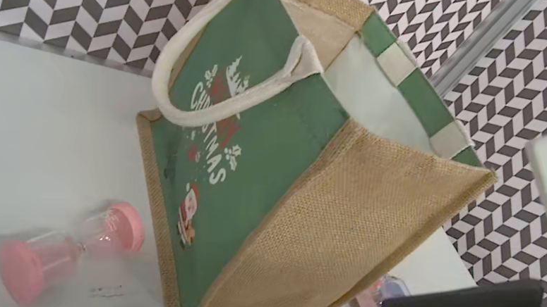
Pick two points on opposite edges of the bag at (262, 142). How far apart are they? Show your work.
Physical size ≈ 31.5 cm
Opposite edges: (154, 229), (394, 38)
Apparent size = √((394 − 154)² + (229 − 38)²) = 307 px
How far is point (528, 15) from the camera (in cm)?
79.6
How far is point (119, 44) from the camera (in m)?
0.588
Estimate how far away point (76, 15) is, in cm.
54.0
